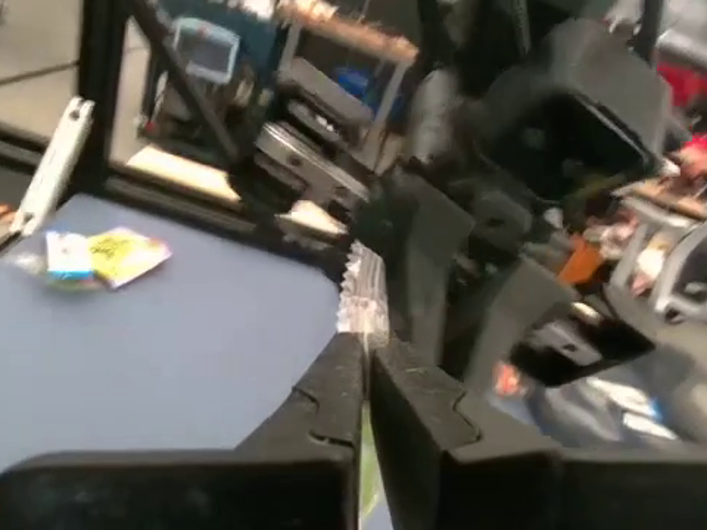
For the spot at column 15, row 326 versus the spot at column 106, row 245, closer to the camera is the spot at column 15, row 326.
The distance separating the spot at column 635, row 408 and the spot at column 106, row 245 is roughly 0.572 metres.
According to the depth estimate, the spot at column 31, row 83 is 2.619 metres from the camera.
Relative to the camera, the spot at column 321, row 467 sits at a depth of 0.034 metres.
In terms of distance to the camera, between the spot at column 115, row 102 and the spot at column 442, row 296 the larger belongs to the spot at column 115, row 102.
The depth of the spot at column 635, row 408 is 0.529 metres.
